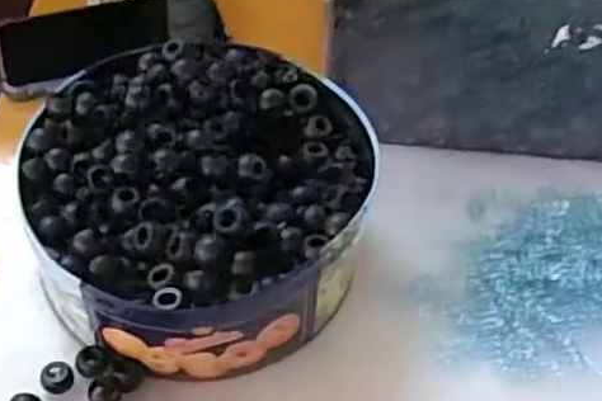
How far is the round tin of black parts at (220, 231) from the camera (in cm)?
44.5
